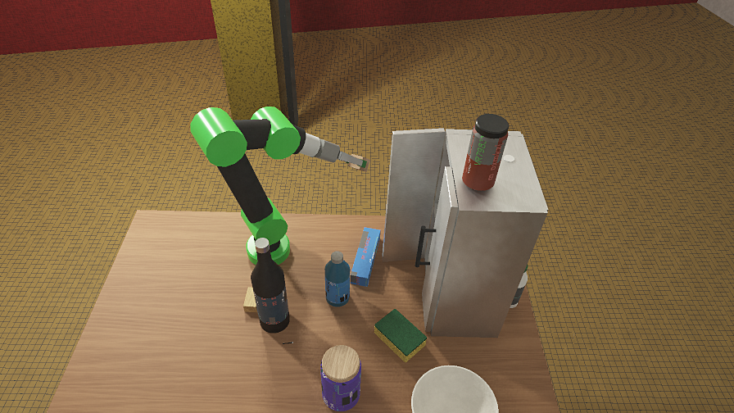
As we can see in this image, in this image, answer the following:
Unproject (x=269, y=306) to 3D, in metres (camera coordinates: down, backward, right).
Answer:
(0.236, -1.213, -0.229)

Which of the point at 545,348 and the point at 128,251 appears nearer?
the point at 128,251

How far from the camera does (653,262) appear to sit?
241.4 cm

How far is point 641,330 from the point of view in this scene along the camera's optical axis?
214.9 centimetres

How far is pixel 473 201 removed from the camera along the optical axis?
1.002m

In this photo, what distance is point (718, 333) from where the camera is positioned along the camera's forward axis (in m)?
2.152

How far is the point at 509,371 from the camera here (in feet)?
4.072

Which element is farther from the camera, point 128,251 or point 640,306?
point 640,306

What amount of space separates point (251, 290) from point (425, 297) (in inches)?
17.87

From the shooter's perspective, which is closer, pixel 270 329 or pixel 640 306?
pixel 270 329

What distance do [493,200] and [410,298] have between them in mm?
474

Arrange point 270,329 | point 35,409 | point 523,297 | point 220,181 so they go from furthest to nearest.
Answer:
point 220,181 > point 35,409 > point 523,297 > point 270,329

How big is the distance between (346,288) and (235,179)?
1.291 ft

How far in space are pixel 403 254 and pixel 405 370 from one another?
339mm

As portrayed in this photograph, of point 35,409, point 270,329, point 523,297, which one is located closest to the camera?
point 270,329

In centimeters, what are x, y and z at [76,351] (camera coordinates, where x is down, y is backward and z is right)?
(34.9, -124.2, -70.1)

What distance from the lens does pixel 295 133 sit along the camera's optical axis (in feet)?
4.096

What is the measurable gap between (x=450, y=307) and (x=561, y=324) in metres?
1.158

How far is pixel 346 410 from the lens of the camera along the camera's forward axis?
1152 mm

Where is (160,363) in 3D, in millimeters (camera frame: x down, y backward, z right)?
(374, -1227, -491)

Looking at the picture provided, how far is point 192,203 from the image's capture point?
101.96 inches

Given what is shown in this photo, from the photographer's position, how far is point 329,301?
1.349 meters

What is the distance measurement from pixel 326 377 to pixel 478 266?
0.396 metres
